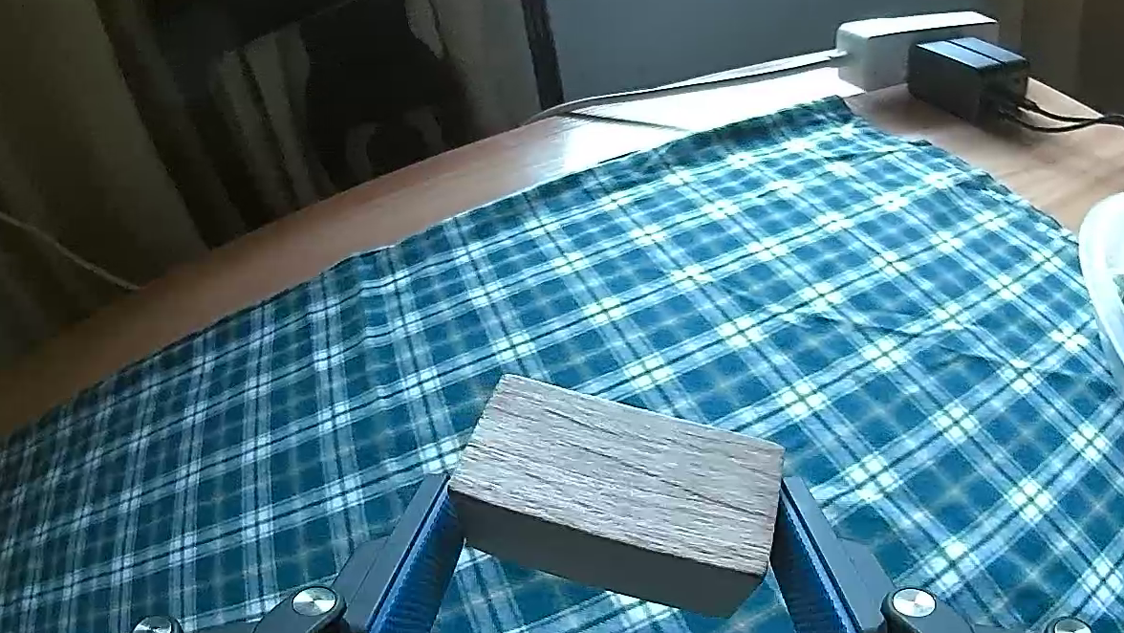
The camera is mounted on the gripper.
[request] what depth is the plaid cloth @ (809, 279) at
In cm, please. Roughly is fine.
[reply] ~23 cm
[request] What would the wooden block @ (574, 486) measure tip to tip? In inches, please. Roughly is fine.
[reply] ~2 in
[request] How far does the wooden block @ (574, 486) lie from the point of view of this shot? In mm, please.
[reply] ~103 mm
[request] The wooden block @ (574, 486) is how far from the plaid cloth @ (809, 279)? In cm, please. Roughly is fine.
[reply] ~16 cm
